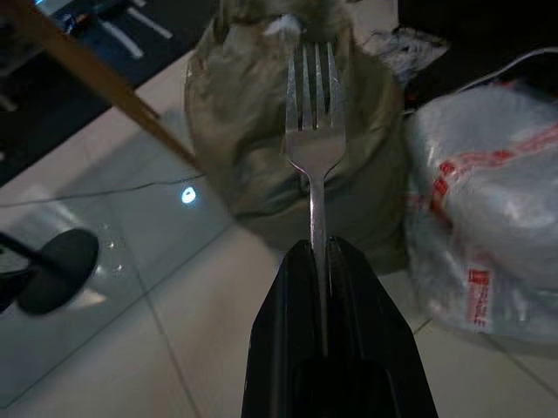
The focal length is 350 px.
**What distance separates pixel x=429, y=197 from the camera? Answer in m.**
Roughly 0.687 m from the viewpoint.

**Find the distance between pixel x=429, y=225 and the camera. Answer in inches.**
28.0 in or so.

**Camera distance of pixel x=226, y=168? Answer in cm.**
I'd say 70.0 cm.

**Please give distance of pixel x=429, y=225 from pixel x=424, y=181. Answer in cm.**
Around 9.7 cm, point to point.

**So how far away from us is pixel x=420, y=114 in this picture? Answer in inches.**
Its depth is about 27.1 in.

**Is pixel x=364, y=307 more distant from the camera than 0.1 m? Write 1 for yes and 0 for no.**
0

